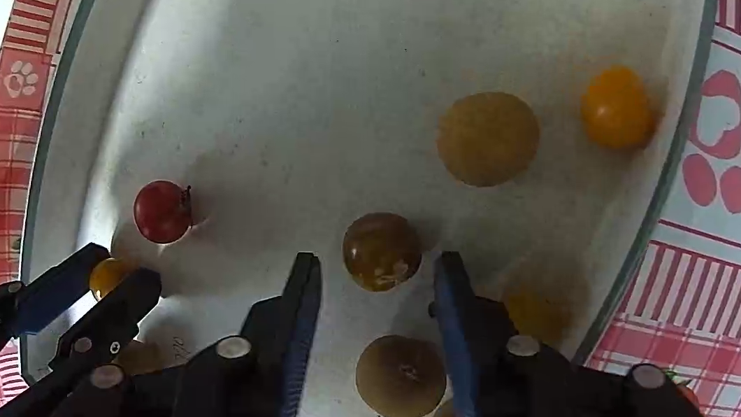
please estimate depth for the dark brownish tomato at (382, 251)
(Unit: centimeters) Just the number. 11.8
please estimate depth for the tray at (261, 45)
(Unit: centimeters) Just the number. 14.9
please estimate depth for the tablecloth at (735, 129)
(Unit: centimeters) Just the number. 10.3
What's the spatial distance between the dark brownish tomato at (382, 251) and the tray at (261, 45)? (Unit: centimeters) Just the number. 8.5
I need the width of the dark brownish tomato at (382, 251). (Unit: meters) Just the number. 0.023
